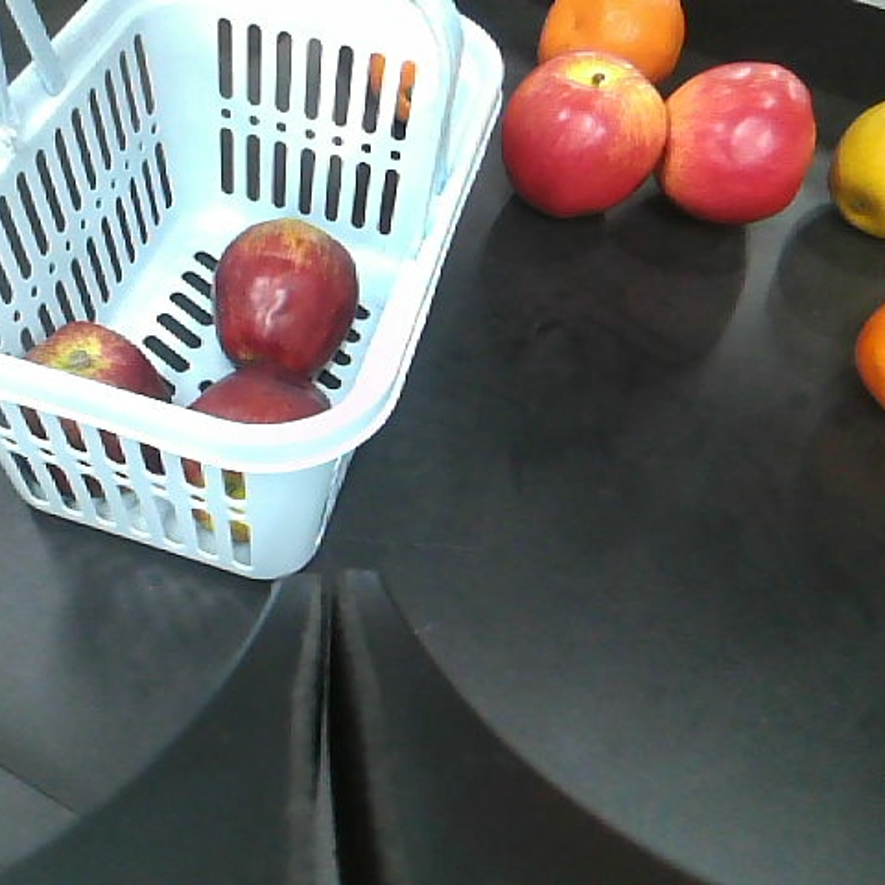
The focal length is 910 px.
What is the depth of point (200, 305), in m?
0.526
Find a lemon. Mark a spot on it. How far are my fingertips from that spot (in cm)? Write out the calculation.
Where the fingertips would meet: pixel (328, 645), depth ≈ 12.0 cm
Lemon: pixel (873, 166), depth ≈ 55.2 cm
Ahead = object depth - fingertip depth = 55.2 - 12.0 = 43.2 cm
Right of the fingertips ≈ 32.9 cm
Down from the fingertips ≈ -18.3 cm
Straight-line distance = √(ahead² + right² + down²) = √(43.2² + 32.9² + (-18.3)²) = 57.3 cm
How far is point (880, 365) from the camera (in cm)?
48.2
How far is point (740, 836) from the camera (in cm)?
37.1
